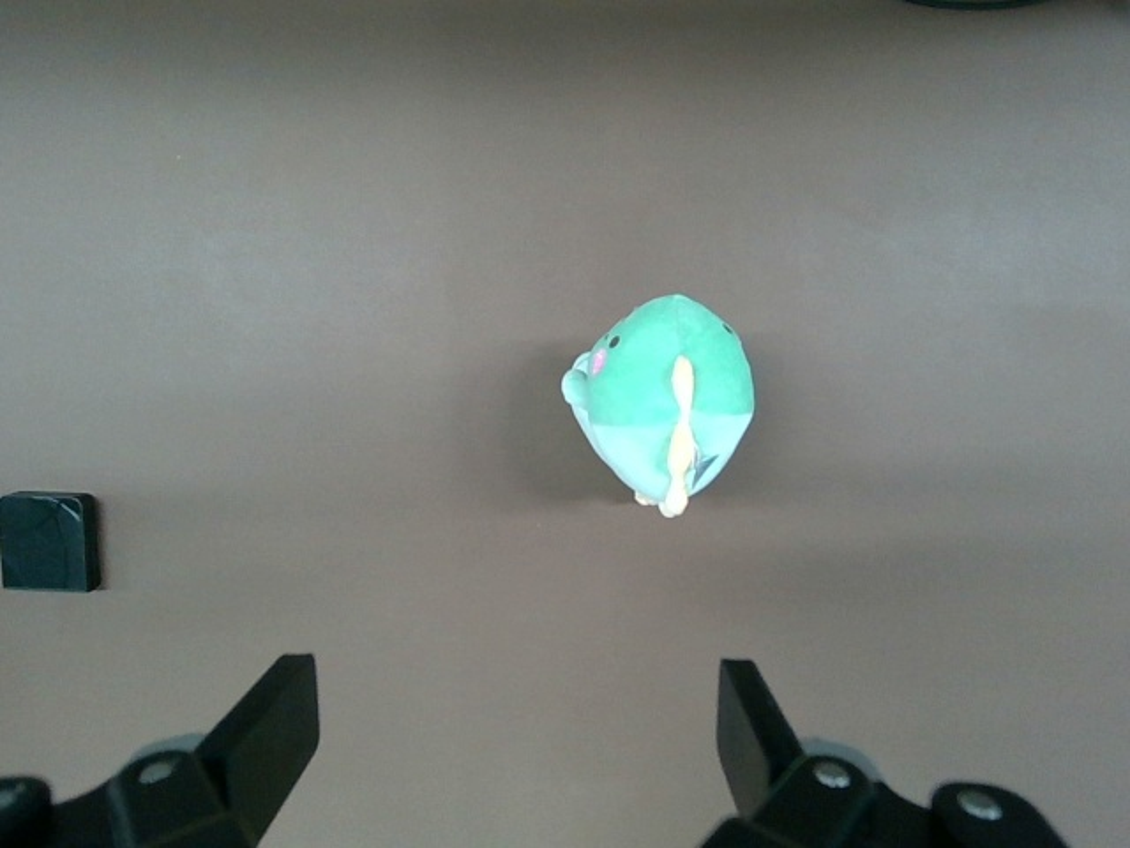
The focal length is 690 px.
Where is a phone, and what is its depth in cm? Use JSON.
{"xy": [48, 543], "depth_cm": 57.2}
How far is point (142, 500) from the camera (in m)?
0.58
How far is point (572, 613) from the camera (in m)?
0.59
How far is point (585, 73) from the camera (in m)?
0.54
